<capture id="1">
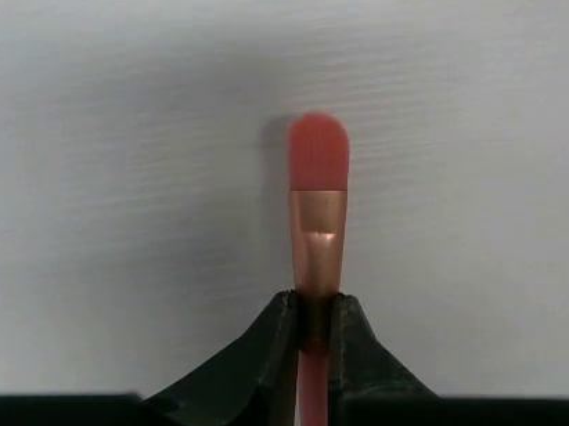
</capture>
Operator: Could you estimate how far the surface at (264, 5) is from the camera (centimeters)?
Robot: approx. 14.3 cm
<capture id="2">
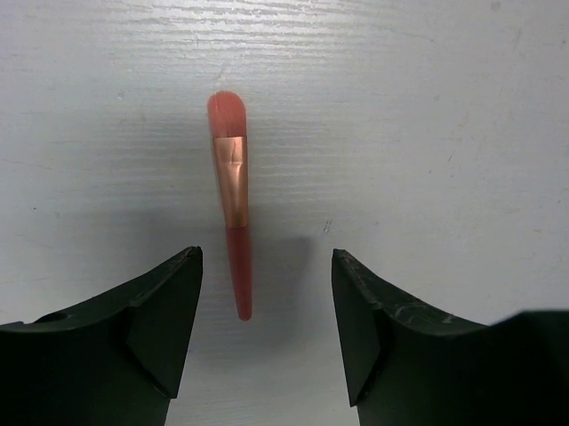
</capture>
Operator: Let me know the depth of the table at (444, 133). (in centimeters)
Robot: approx. 16.5 cm
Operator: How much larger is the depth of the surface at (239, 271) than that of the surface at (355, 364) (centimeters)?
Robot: approx. 7.0 cm
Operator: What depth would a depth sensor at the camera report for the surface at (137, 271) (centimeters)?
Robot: approx. 16.5 cm
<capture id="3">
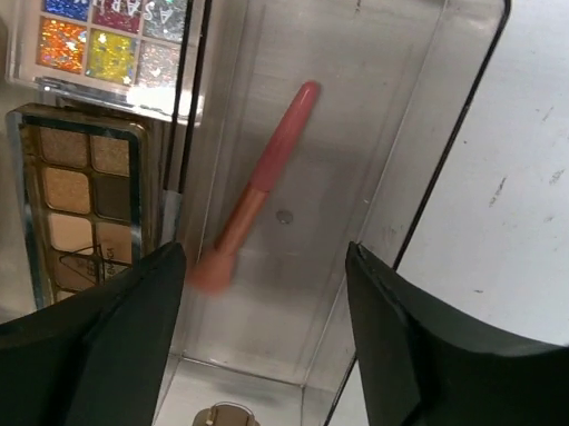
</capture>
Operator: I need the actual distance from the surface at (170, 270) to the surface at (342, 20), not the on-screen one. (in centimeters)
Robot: approx. 11.4 cm
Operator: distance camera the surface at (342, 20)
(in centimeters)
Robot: approx. 16.7 cm
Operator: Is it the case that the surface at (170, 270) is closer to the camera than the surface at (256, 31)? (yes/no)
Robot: yes
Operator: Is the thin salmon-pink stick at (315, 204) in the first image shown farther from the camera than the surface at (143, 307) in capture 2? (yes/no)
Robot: yes
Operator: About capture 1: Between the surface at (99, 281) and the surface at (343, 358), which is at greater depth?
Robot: the surface at (99, 281)
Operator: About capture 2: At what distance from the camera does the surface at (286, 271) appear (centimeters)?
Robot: approx. 17.7 cm
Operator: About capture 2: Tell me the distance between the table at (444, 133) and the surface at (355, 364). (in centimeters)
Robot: approx. 12.0 cm
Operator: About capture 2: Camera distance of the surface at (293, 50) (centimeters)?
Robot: approx. 14.2 cm
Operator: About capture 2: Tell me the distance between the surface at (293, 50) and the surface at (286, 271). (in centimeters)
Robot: approx. 10.3 cm
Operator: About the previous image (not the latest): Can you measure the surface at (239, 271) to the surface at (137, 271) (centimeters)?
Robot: approx. 4.8 cm
